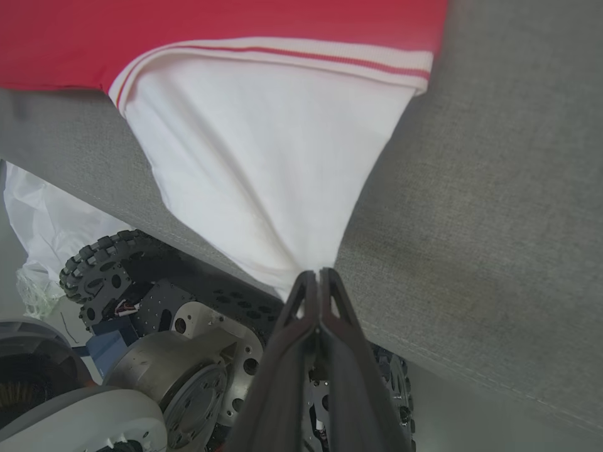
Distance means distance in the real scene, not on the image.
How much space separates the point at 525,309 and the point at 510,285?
0.045 ft

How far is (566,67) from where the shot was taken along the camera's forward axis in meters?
0.137

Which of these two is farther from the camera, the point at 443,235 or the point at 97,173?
the point at 97,173

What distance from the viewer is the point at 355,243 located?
18.3 cm

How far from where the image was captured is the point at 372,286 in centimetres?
18.1

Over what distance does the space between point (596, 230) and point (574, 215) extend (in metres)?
0.011

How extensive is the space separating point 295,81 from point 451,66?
0.259ft

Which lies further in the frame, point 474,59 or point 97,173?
point 97,173

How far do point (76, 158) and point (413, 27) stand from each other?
305mm

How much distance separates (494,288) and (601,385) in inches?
2.58

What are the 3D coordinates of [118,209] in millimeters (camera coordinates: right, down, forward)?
(-154, -13, 268)

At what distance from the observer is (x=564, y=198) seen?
13.8 centimetres

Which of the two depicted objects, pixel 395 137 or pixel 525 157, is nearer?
pixel 525 157

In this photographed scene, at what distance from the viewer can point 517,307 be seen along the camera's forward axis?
0.148 metres

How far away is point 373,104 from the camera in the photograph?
0.161 metres

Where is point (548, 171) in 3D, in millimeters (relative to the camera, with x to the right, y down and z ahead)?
(116, -26, 141)

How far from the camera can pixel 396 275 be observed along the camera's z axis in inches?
6.88

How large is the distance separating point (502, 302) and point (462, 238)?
0.126 ft

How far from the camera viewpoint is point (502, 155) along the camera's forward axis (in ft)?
0.489

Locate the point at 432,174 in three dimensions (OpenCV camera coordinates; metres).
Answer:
(0.069, -0.027, 0.163)

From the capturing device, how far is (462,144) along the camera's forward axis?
157mm
